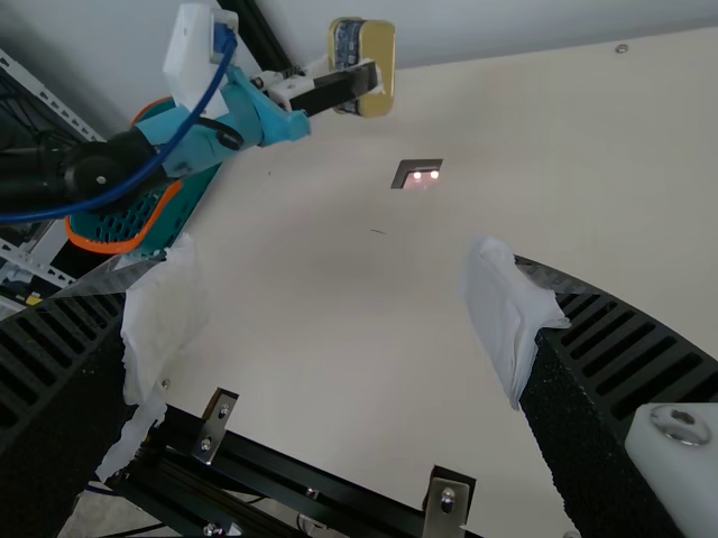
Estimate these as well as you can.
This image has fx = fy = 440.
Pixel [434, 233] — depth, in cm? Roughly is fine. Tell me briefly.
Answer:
From the lens, pixel [434, 233] is about 53 cm away.
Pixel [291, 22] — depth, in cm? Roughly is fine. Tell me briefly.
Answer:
From the lens, pixel [291, 22] is about 77 cm away.
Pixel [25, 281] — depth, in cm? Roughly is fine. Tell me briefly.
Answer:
From the lens, pixel [25, 281] is about 134 cm away.
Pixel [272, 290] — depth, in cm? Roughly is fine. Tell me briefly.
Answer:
From the lens, pixel [272, 290] is about 59 cm away.
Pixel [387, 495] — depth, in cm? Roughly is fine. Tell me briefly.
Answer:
From the lens, pixel [387, 495] is about 40 cm away.
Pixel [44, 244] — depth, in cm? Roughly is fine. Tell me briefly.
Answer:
From the lens, pixel [44, 244] is about 113 cm away.
